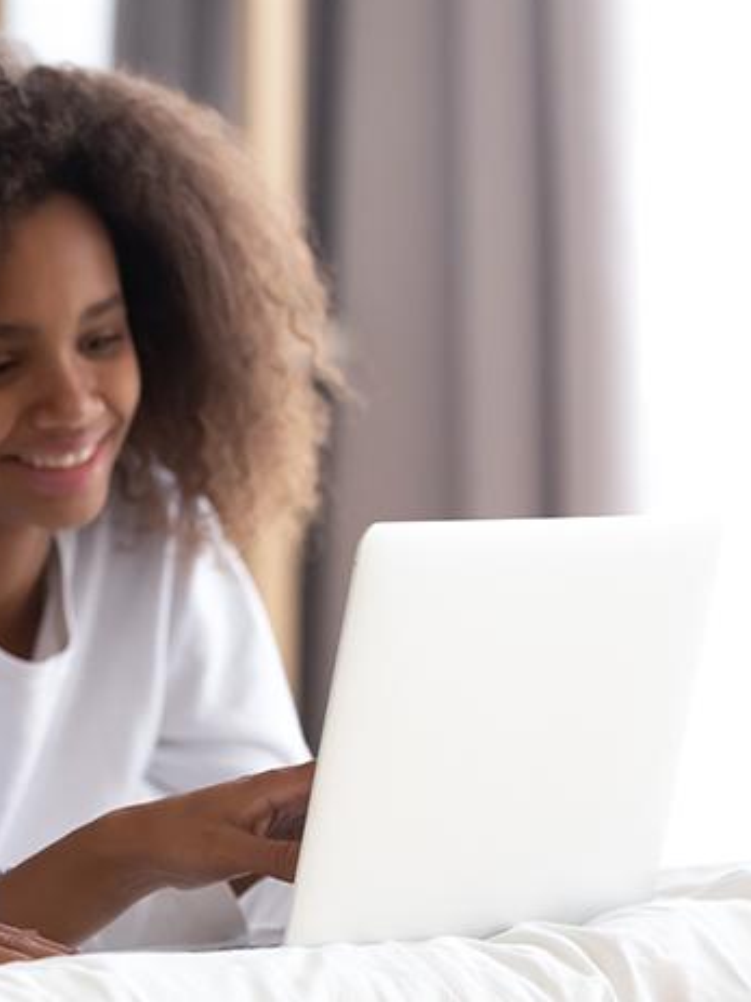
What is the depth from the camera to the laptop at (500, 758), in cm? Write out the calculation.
Edges: (286, 940), (717, 531)
True span parallel to the image plane ≈ 30.8 cm
Apparent span = √((717 - 286)² + (940 - 531)²) = 594 px
Focal length ≈ 4770 px
Distance = focal length · true span / apparent span = 4770 · 30.8 / 594 = 247.3 cm
